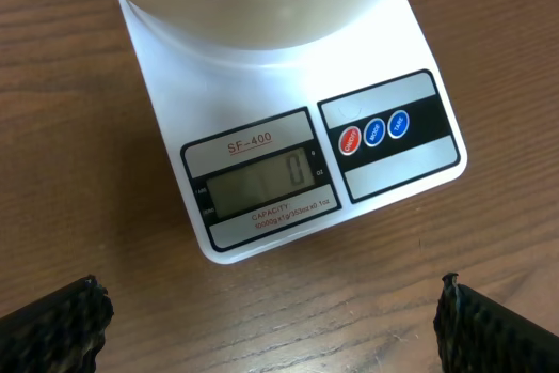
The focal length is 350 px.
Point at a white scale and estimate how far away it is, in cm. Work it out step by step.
Pixel: (309, 128)
Opposite edges: (162, 132), (427, 44)
Size in pixels = √((427 - 162)² + (132 - 44)²) = 279 px
Physical size ≈ 14.7 cm
Distance = focal length · physical size / size in pixels = 350 · 14.7 / 279 = 18.4 cm
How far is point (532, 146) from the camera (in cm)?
20.8
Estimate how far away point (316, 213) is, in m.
0.175
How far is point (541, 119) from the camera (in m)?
0.212
